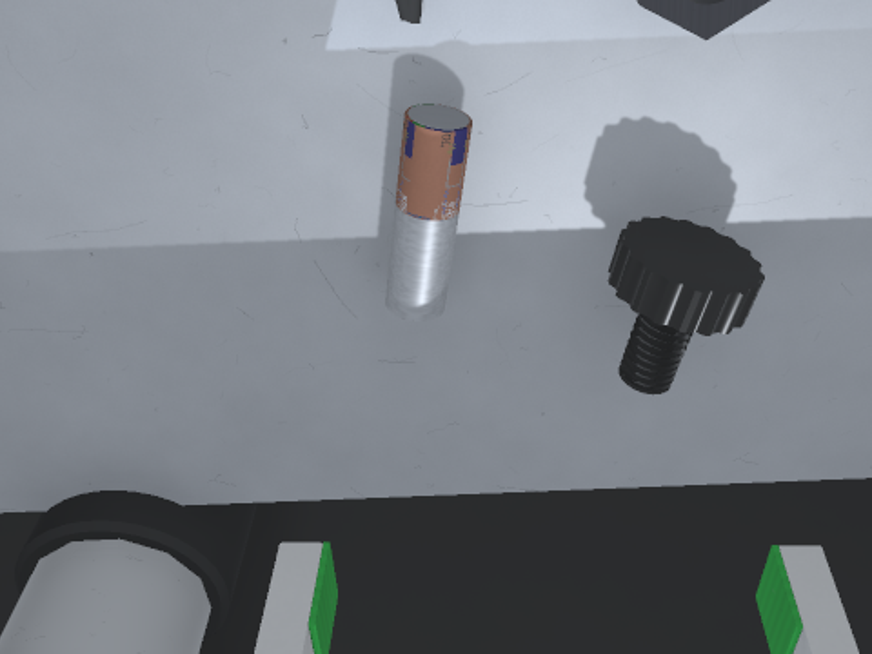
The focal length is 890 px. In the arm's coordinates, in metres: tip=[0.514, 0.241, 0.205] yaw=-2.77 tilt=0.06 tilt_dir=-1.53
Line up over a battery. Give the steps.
Battery: pixel (427, 209)
Where the gripper would land: (510, 135)
Error right in the picture ≈ -0.025 m
Error up in the picture ≈ -0.016 m
Picture right, in the arm's axes = (cos(yaw), sin(yaw)) = (cos(-2.77), sin(-2.77)) = (-0.932, -0.363)
Picture up, in the arm's axes = (-sin(yaw), cos(yaw)) = (0.363, -0.932)
Move = error right × picture right + error up × picture up = -0.025 × (-0.932, -0.363) + (-0.016) × (0.363, -0.932) = (0.017, 0.024) m
Goal = tip + move = (0.514, 0.241) + (0.017, 0.024) = (0.531, 0.265) m
Distance to move = √(0.017² + 0.024²) = 0.029 m
Already lined up (within 0.02 m)? 0.029 ≥ 0.02, so no
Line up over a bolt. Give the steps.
Bolt: pixel (678, 293)
Where the gripper would land: (510, 135)
Error right in the picture ≈ 0.051 m
Error up in the picture ≈ -0.033 m
Picture right, in the arm's axes = (cos(yaw), sin(yaw)) = (cos(-2.77), sin(-2.77)) = (-0.932, -0.363)
Picture up, in the arm's axes = (-sin(yaw), cos(yaw)) = (0.363, -0.932)
Move = error right × picture right + error up × picture up = 0.051 × (-0.932, -0.363) + (-0.033) × (0.363, -0.932) = (-0.060, 0.012) m
Goal = tip + move = (0.514, 0.241) + (-0.060, 0.012) = (0.454, 0.253) m
Distance to move = √((-0.060)² + 0.012²) = 0.061 m
Already lined up (within 0.02 m)? 0.061 ≥ 0.02, so no
